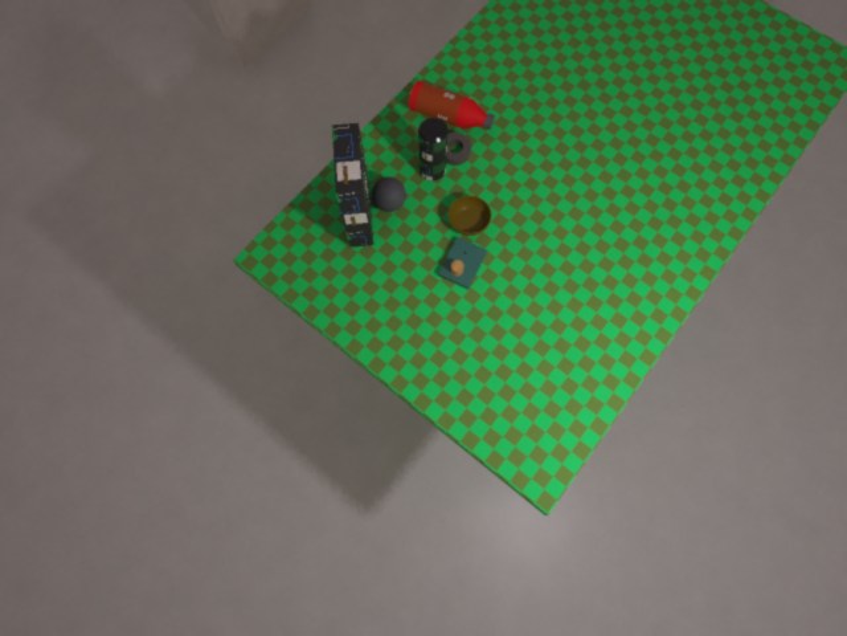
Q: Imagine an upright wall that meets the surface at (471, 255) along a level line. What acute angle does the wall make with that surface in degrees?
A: 89
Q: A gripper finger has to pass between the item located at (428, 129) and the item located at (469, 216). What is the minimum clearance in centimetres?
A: 7
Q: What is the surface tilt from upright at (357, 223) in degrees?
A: 0
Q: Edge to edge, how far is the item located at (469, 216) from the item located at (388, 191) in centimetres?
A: 9
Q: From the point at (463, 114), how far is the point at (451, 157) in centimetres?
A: 8
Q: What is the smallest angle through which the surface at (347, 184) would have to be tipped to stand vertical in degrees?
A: 90
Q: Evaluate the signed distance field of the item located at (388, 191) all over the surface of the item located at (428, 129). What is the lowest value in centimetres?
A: 5
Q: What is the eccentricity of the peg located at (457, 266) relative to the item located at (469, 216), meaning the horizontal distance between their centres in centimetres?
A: 11
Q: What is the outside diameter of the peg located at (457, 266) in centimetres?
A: 2
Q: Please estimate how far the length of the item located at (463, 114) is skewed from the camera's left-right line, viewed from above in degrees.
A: 23
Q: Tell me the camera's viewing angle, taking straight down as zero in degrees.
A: 19
